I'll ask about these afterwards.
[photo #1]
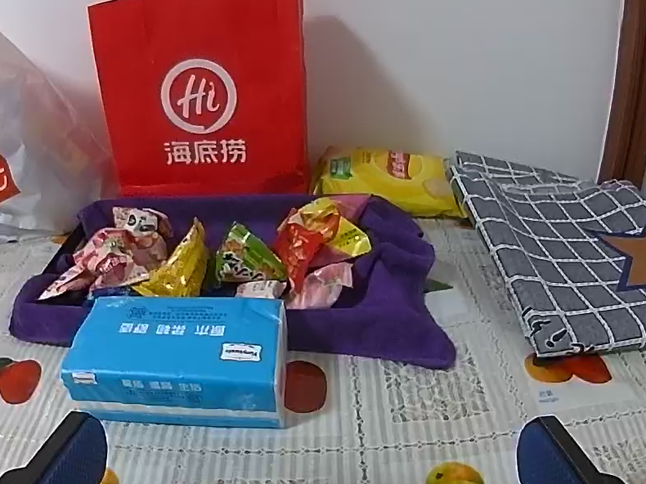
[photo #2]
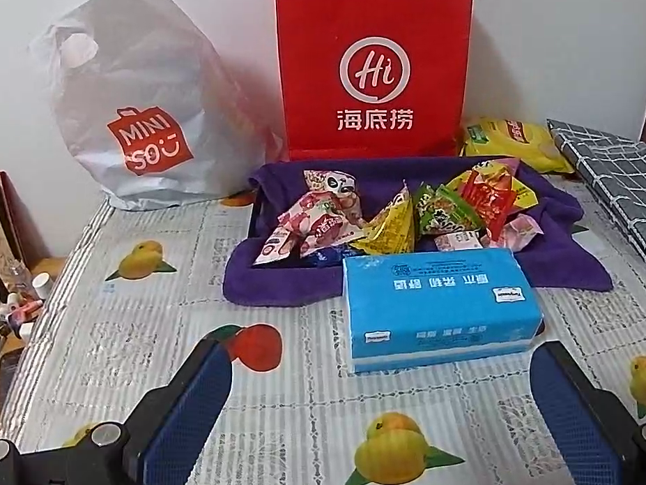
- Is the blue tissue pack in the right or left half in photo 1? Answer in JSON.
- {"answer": "left"}
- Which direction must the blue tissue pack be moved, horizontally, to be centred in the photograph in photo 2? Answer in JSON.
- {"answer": "left"}
